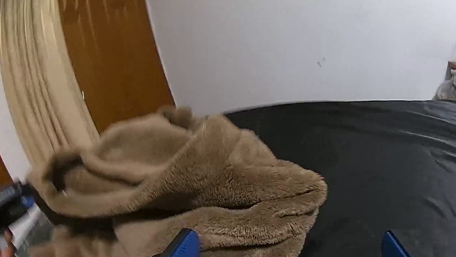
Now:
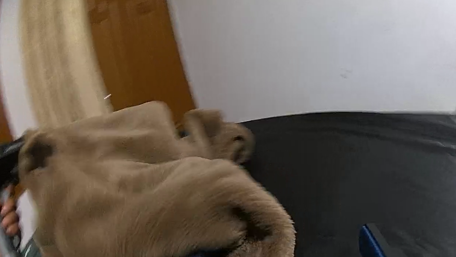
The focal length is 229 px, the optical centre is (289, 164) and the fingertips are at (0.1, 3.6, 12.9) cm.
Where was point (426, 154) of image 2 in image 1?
[395, 144]
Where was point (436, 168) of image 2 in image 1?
[405, 158]
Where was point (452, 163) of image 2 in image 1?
[422, 153]
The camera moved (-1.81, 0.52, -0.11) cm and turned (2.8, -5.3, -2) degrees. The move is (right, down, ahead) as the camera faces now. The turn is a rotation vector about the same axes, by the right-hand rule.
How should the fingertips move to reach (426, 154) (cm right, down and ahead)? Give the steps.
In image 1: (395, 144)
Lens distortion: too large to triangulate
Depth ≈ 23.6 cm
Right of the camera ≈ 16.1 cm
Down from the camera ≈ -1.2 cm
Offset = (right, down, depth) − fingertips = (16.1, -1.2, 23.6) − (0.1, 3.6, 12.9) = (16.0, -4.8, 10.7) cm
Between the fingers? no
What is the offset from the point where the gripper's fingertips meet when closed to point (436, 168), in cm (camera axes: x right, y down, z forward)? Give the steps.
In image 1: (405, 158)
Lens distortion: too large to triangulate
Depth ≈ 21.5 cm
Right of the camera ≈ 16.2 cm
Down from the camera ≈ 0.4 cm
Offset = (right, down, depth) − fingertips = (16.2, 0.4, 21.5) − (0.1, 3.6, 12.9) = (16.1, -3.2, 8.6) cm
Between the fingers? no
